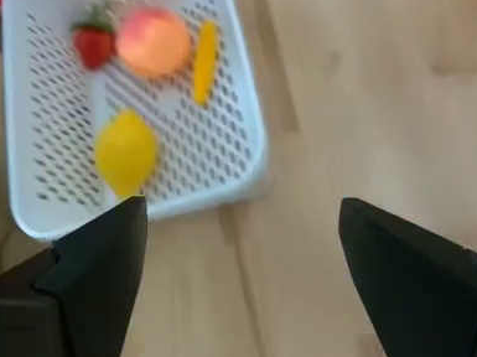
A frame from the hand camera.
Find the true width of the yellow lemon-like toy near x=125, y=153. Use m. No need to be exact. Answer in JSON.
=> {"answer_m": 0.05}
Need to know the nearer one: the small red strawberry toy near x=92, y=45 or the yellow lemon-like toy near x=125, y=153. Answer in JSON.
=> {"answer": "yellow lemon-like toy"}
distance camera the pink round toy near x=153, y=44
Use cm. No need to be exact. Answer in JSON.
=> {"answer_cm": 28}
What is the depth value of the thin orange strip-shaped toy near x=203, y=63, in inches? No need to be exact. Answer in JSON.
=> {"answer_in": 12}
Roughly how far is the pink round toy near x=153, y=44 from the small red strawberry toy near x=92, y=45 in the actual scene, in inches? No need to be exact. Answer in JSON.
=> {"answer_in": 3}
